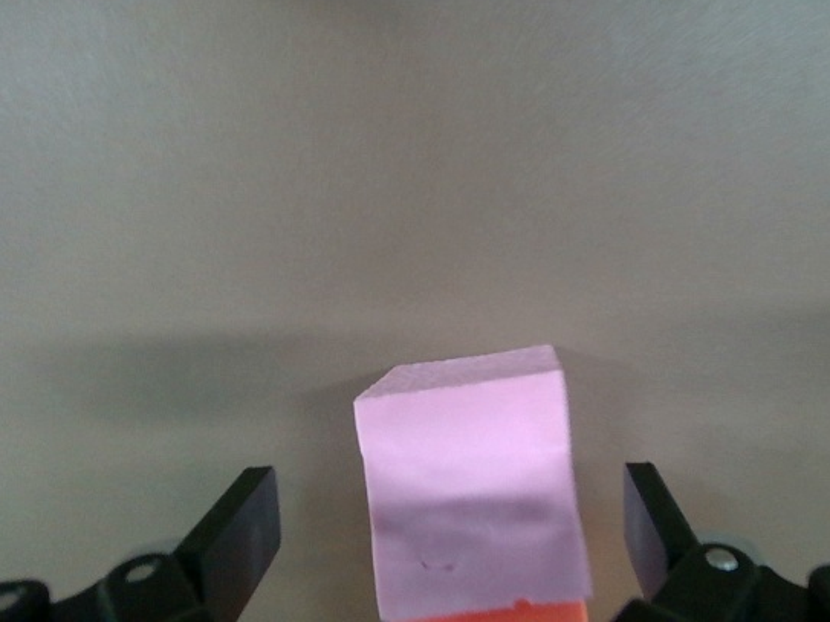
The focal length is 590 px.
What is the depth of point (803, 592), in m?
0.102
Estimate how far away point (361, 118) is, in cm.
21.7
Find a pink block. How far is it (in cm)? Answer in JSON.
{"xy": [463, 437], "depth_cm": 16.6}
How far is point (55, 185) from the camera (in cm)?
22.5
